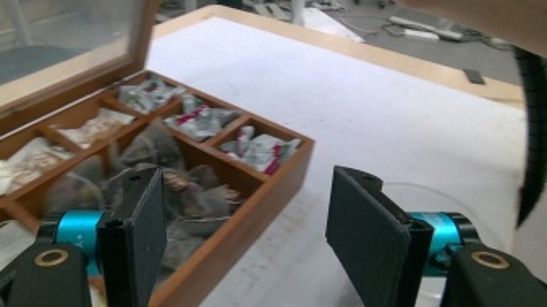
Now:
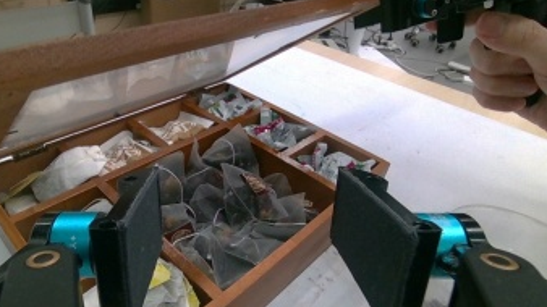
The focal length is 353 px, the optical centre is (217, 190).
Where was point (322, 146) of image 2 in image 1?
[248, 129]
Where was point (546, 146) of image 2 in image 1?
[468, 100]
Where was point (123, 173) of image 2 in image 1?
[37, 186]
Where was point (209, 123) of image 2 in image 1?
[129, 119]
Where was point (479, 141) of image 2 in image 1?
[408, 102]
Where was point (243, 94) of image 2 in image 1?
[165, 81]
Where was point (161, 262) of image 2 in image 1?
hidden
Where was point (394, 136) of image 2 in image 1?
[326, 107]
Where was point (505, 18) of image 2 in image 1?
out of view
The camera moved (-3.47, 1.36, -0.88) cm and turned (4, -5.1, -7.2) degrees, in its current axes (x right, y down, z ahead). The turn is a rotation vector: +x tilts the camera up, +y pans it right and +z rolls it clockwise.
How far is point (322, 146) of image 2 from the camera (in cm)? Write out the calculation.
Match in image 1: (248, 129)
Lens distortion: small
Corrected for the turn = (248, 129) rotated by (-4, 5.1, 7.2) degrees = (285, 160)
Disparity in x = 285 - 322 = -37 px
Pixels from centre = 285 - 217 = 68 px
Depth = (focal length * move right - pixels from centre * move ahead) / disparity = (353 * (-3.47) - 68 * (-0.88)) / (-37) = (-1224.91 - (-59.84)) / (-37) = -1165.07 / (-37) = 31.5 cm
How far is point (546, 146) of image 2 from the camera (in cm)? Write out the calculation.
Match in image 1: (468, 100)
Lens distortion: small
Corrected for the turn = (468, 100) rotated by (-4, 5.1, 7.2) degrees = (524, 156)
Disparity in x = 524 - 546 = -22 px
Pixels from centre = 524 - 217 = 307 px
Depth = (focal length * move right - pixels from centre * move ahead) / disparity = (353 * (-3.47) - 307 * (-0.88)) / (-22) = (-1224.91 - (-270.16)) / (-22) = -954.75 / (-22) = 43.4 cm
